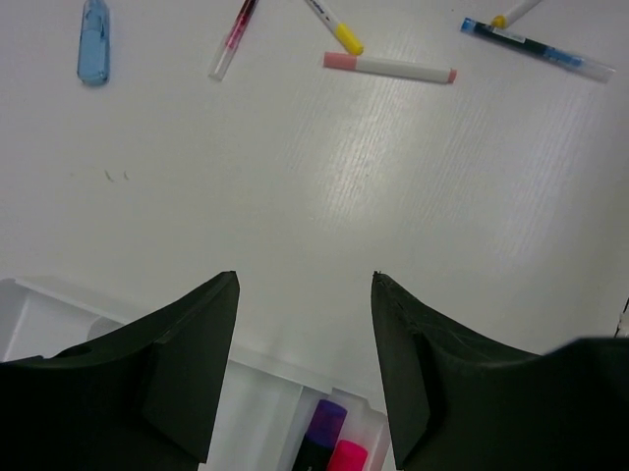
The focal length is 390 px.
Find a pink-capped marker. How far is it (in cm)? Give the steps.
Location: (389, 68)
Endpoints: (324, 59), (455, 76)
Apparent size = sqrt((455 - 324)^2 + (76 - 59)^2) = 132 px
Real size ≈ 12.2 cm
Depth = focal length * real size / apparent size = 390 * 12.2 / 132 = 36.0 cm
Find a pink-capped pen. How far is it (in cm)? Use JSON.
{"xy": [228, 48], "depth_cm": 36.8}
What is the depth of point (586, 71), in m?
0.35
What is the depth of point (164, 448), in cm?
8.2
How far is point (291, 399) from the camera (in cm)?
33.6
